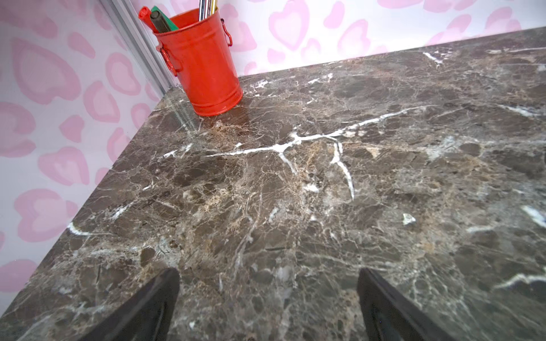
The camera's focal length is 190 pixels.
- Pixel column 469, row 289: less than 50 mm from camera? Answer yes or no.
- no
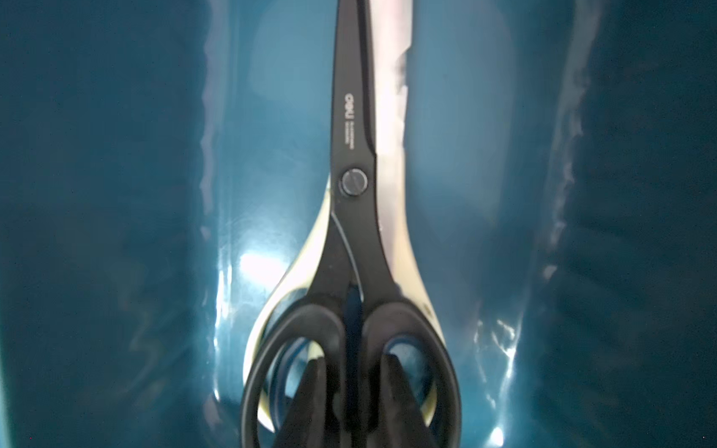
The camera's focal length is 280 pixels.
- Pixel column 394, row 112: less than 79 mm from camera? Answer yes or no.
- no
